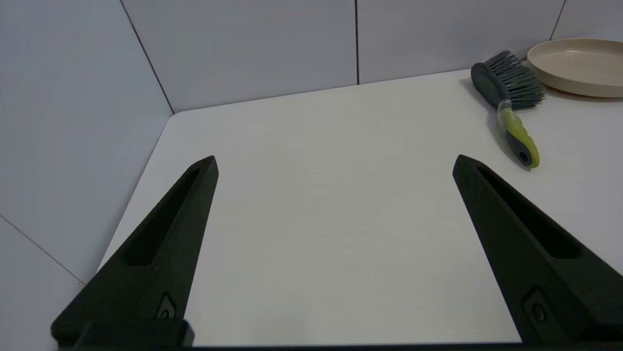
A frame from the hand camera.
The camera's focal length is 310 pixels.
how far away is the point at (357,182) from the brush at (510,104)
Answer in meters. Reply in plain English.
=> A straight line from the brush at (510,104) to the point at (357,182) would be 0.284 meters long.
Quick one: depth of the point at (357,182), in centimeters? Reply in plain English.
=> Relative to the camera, the point at (357,182) sits at a depth of 45.5 centimeters.
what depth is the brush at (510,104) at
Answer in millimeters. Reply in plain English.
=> Seen from the camera, the brush at (510,104) lies at a depth of 498 millimeters.
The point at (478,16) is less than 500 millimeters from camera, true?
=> no
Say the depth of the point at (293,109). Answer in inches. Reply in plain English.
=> Seen from the camera, the point at (293,109) lies at a depth of 24.9 inches.
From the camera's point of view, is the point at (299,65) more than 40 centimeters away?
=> yes
